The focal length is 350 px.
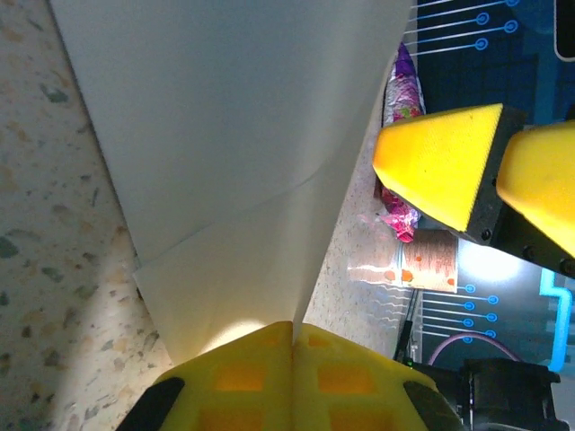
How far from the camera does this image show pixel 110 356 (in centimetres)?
7.0

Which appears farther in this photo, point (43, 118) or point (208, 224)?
point (208, 224)

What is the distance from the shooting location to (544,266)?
14.4 centimetres

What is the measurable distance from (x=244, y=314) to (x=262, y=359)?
39mm

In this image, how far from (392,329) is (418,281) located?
0.213ft

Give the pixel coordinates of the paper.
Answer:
(243, 153)

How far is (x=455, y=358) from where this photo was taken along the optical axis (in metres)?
0.682

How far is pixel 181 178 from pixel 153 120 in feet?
0.050

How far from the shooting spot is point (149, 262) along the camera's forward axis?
0.257ft

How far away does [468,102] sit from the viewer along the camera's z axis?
58.5 cm

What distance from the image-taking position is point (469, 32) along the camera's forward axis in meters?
0.563

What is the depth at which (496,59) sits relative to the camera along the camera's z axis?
556mm

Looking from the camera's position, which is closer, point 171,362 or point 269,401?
point 269,401

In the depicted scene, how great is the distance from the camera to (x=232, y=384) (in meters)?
0.071

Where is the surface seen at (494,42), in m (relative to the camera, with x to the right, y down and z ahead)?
(0.331, -0.275, 0.552)

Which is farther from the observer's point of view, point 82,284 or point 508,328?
point 508,328

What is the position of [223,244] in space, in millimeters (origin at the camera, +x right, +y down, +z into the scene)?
(-18, 9, 101)
